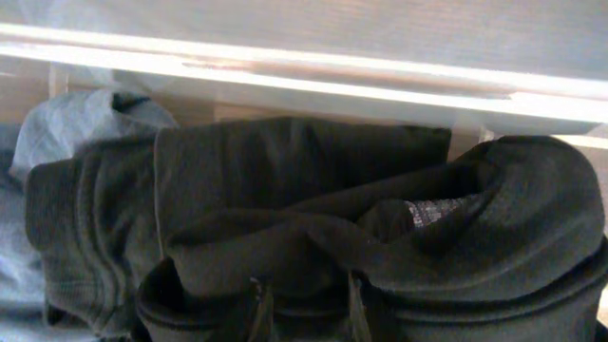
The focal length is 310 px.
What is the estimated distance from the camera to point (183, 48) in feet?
0.47

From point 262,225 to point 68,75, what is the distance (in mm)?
132

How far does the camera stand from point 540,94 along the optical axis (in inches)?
4.84

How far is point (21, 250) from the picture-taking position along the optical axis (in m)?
0.12

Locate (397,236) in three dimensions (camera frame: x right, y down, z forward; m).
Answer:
(0.031, 0.021, 0.099)

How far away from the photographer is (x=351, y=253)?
0.302ft

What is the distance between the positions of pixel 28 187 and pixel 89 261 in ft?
0.11

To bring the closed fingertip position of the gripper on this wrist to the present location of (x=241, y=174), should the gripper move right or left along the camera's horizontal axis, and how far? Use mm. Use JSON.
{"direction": "left", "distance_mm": 22}

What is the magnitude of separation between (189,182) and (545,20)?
0.502 ft

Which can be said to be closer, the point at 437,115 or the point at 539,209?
the point at 539,209

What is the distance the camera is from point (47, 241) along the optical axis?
0.359 ft

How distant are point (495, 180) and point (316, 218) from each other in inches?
2.26

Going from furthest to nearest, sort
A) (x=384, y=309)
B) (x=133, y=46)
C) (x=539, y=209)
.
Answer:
(x=133, y=46) → (x=539, y=209) → (x=384, y=309)

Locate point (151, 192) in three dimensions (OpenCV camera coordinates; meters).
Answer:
(-0.055, 0.008, 0.112)

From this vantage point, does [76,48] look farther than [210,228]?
Yes

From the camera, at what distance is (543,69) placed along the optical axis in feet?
0.40

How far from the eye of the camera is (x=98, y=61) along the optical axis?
146mm

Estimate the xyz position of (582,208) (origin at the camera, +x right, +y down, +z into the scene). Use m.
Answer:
(0.082, 0.011, 0.089)

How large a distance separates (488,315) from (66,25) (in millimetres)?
211

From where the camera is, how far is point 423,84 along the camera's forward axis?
12.9 centimetres

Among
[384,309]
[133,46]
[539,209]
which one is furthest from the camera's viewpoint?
[133,46]

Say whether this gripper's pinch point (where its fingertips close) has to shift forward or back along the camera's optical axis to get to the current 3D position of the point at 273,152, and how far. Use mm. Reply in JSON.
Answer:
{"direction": "forward", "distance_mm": 25}

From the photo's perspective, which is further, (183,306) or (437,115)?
(437,115)

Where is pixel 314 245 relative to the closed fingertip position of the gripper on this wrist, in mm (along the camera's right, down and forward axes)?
(4, -11, 2)

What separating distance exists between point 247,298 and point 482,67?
12.5 centimetres

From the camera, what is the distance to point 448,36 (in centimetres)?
12.6

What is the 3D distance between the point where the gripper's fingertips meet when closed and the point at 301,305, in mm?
8
